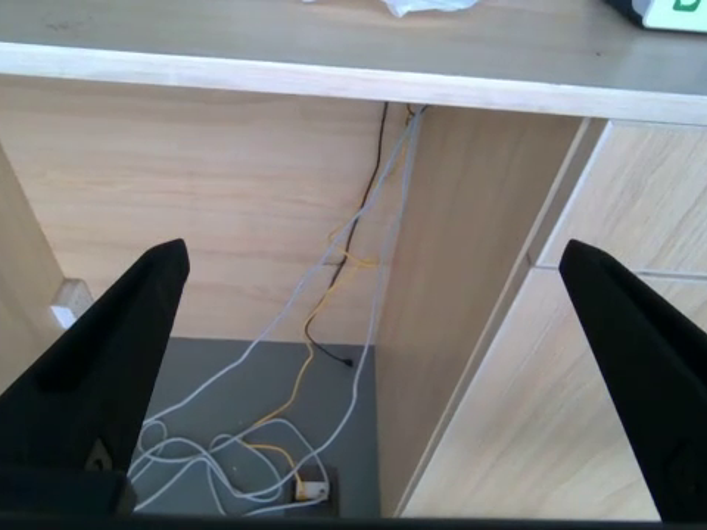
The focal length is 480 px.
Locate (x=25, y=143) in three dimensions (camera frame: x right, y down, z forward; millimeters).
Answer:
(-609, -226, 894)

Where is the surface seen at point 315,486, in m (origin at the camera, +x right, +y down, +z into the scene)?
(-0.082, 0.491, 1.064)

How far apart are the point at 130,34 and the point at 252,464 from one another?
1003 mm

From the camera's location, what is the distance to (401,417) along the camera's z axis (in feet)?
2.838

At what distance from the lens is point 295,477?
1.073m

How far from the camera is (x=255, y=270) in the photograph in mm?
1124

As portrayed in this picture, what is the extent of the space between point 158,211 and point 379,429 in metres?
0.690

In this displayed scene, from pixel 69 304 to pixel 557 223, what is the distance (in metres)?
1.103

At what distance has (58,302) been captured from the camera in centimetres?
109.4

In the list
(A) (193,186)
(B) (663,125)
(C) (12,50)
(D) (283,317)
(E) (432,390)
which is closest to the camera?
(C) (12,50)

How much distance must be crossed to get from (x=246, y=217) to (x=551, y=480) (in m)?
0.725

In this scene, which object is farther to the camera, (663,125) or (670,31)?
(670,31)

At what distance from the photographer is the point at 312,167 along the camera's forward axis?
0.926 meters

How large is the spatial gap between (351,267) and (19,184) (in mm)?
697

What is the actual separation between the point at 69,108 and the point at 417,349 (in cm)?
72.9

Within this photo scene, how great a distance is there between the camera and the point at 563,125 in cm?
33.0

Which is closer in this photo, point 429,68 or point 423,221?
point 429,68

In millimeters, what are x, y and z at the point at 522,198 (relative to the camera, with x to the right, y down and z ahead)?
(136, -53, 395)

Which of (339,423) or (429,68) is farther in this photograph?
(339,423)

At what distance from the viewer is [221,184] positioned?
0.958 meters

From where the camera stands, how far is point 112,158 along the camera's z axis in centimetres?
91.8

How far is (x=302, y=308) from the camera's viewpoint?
1214 mm

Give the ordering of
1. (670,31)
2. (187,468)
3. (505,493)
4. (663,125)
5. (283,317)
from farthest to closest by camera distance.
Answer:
(283,317) → (187,468) → (505,493) → (670,31) → (663,125)
